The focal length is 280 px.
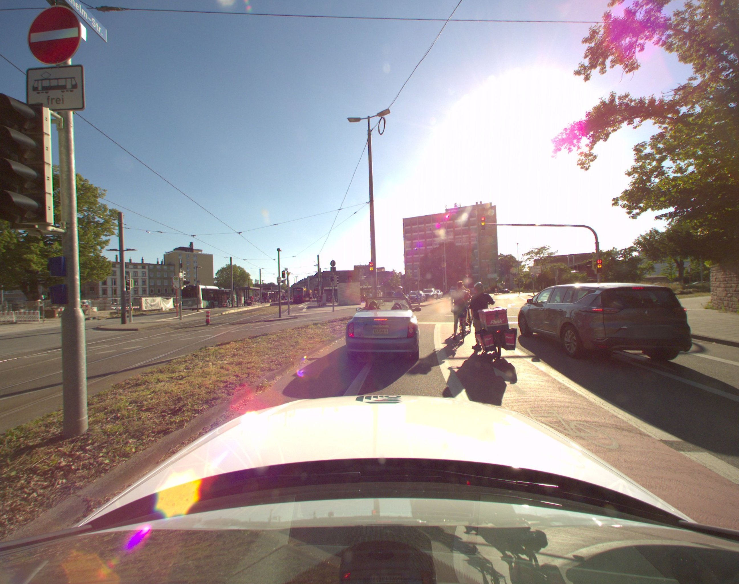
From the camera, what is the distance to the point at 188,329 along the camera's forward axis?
14.5 meters

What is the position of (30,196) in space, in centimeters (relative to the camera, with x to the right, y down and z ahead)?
(-341, -92, 274)

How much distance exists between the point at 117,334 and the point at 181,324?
439cm

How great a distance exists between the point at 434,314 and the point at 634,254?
90000mm

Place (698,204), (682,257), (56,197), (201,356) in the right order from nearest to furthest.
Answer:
(56,197) → (201,356) → (698,204) → (682,257)

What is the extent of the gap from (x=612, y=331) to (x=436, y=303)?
2475cm

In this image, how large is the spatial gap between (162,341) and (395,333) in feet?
32.1

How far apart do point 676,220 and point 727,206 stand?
1.49m

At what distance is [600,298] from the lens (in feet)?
18.5

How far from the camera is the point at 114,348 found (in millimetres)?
9113

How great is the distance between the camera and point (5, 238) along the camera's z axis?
30.3 metres

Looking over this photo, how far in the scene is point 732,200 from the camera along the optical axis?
38.3 feet

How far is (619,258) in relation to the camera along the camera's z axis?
7721 centimetres

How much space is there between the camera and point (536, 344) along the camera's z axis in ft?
25.5

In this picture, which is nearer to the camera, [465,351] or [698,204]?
[465,351]

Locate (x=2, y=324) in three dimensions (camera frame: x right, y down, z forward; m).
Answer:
(-34.26, 3.05, 25.42)

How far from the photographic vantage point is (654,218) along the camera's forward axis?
13.6m

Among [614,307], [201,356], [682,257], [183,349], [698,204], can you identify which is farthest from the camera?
[682,257]

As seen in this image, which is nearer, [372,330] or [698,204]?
[372,330]

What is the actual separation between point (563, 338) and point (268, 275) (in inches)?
660

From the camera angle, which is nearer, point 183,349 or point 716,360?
point 716,360

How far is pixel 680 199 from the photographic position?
42.0ft

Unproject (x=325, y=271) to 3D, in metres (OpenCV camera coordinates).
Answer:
(-12.84, -4.86, 71.67)
